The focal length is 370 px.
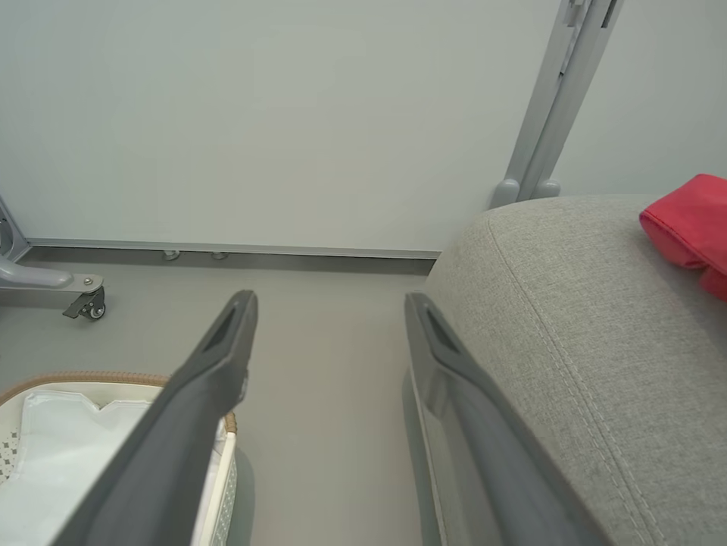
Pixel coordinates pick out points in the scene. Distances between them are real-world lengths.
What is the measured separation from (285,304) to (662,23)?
70.7 centimetres

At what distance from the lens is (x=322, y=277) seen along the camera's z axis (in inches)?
30.91

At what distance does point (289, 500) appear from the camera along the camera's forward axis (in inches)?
18.09

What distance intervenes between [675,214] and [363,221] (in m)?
0.48

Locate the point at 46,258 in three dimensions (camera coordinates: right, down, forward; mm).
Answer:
(-727, -34, 760)

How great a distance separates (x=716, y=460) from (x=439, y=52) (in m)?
0.53

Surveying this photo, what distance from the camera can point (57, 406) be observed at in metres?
0.40

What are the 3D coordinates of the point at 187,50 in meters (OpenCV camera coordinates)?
(-0.252, -0.321, 0.498)

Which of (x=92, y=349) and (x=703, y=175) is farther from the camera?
(x=92, y=349)

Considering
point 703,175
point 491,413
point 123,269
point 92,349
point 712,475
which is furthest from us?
point 123,269

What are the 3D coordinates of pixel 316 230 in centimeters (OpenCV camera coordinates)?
(-9.0, -8.1, 71.1)

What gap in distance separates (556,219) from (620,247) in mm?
58

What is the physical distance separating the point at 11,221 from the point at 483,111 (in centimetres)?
90.0

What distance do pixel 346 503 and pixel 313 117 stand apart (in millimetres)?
547

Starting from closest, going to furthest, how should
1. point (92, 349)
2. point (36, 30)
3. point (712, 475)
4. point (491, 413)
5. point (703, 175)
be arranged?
1. point (491, 413)
2. point (712, 475)
3. point (703, 175)
4. point (36, 30)
5. point (92, 349)

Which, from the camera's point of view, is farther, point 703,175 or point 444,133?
point 444,133

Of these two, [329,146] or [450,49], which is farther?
[329,146]

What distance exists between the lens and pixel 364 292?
762 millimetres

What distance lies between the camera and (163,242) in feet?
2.33

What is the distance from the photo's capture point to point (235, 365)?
0.275ft

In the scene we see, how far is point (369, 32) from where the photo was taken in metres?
0.51

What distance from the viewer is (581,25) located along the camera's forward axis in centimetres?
52.7

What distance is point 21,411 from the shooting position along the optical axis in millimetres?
381
